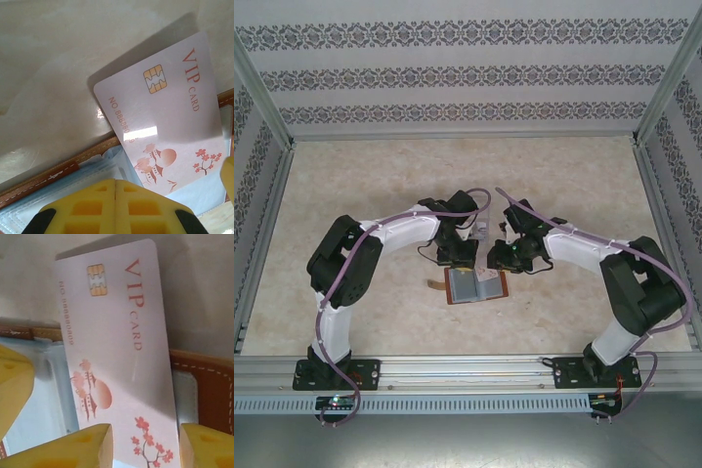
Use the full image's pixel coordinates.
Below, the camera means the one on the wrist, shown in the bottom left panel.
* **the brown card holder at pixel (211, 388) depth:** 9.0 centimeters
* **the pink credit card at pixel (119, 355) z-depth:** 10.5 centimeters
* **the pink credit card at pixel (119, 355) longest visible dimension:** 8.5 centimeters
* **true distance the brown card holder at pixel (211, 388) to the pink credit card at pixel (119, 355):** 3.5 centimeters
